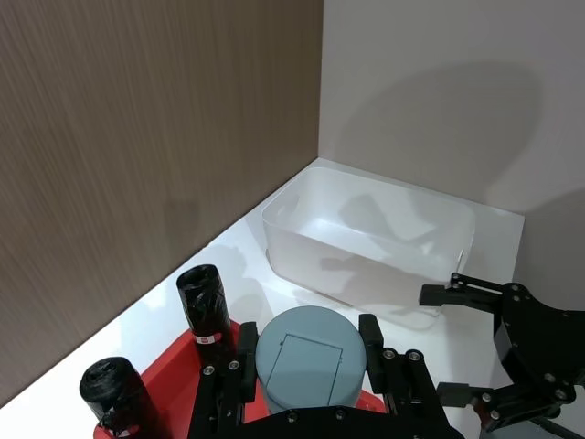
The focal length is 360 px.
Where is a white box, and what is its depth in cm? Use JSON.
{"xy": [358, 240], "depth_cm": 69.9}
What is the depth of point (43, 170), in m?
0.392
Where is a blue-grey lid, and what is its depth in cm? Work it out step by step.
Position in the image: (309, 349)
Edges: (256, 361), (363, 353)
Apparent size = sqrt((363 - 256)**2 + (361 - 353)**2) = 107 px
True size ~ 5.1 cm
Distance from the camera = focal length * true size / apparent size = 360 * 5.1 / 107 = 17.2 cm
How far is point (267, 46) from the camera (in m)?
0.638
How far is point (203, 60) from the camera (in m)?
0.529
